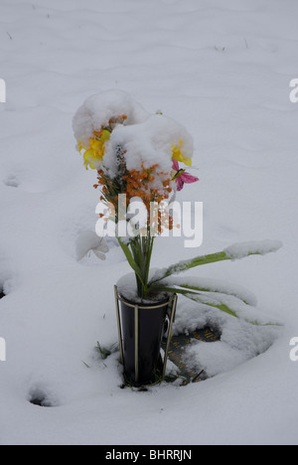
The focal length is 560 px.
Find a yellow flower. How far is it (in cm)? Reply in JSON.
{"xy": [94, 149], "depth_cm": 110.0}
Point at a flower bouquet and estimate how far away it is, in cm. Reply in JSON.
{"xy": [145, 217], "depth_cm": 110.5}
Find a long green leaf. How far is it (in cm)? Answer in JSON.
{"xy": [220, 257], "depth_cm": 120.2}
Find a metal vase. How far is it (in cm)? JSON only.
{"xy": [144, 338], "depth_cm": 128.3}
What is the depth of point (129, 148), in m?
1.05
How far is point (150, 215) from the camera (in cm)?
111.8
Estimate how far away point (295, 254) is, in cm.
166.8
